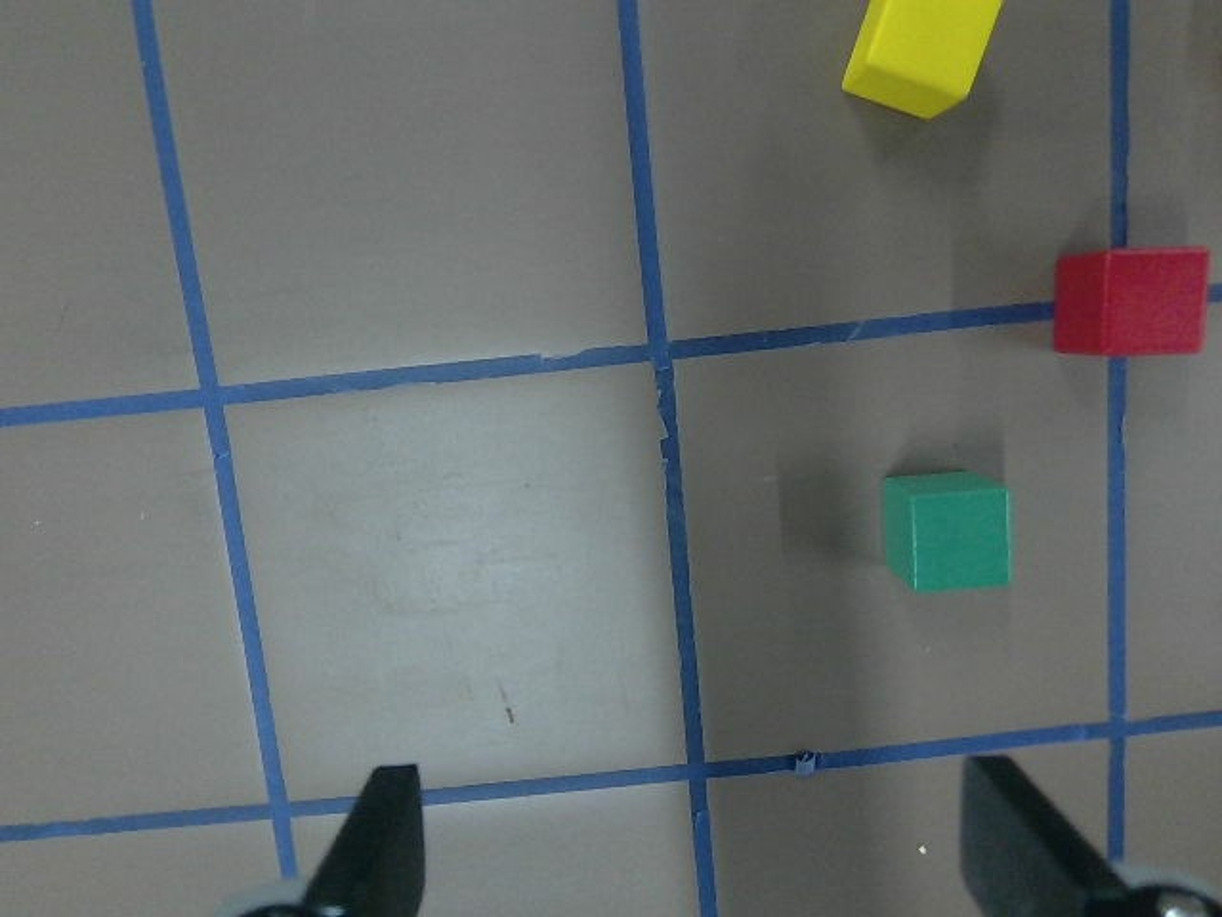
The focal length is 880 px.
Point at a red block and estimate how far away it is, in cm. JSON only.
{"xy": [1127, 300], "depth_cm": 41.4}
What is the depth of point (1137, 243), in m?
0.458
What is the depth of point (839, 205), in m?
0.453
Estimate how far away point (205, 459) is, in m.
0.474
